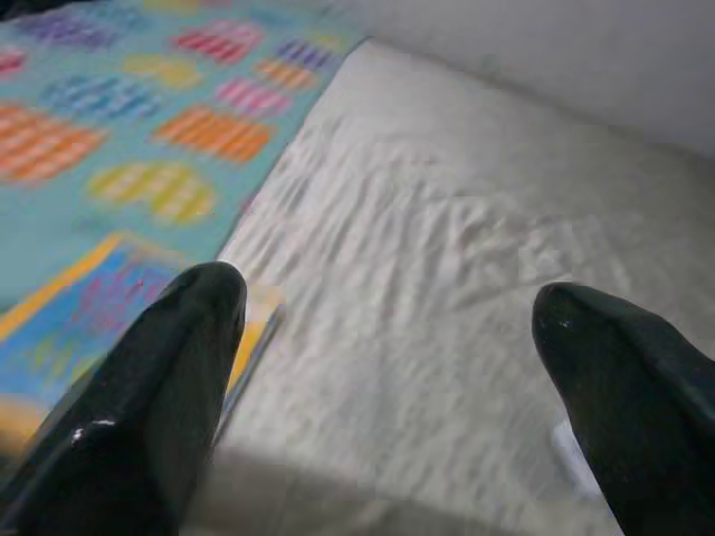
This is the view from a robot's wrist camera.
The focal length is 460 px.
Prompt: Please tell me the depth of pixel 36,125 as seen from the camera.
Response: 515 millimeters from the camera.

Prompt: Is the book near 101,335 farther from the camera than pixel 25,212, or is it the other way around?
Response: Pixel 25,212 lies farther out.

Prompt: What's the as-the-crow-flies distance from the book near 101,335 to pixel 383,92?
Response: My estimate is 822 millimeters.

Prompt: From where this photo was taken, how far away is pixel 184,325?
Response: 70 millimeters, roughly.

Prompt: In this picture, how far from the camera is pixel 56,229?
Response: I'd say 394 millimeters.

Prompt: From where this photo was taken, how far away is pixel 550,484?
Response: About 354 millimeters from the camera.

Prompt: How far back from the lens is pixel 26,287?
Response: Roughly 336 millimeters from the viewpoint.

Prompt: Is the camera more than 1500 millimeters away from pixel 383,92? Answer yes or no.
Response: no

